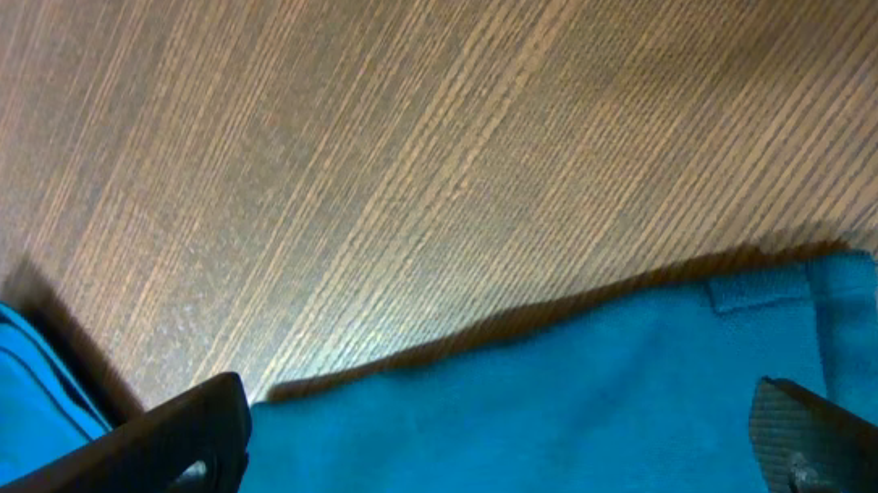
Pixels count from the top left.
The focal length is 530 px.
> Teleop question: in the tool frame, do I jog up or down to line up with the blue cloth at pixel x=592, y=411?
You'd move down.
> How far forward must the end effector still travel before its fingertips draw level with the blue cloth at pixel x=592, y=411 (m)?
0.060 metres more.
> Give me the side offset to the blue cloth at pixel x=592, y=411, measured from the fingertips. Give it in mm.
27 millimetres to the right, more or less.
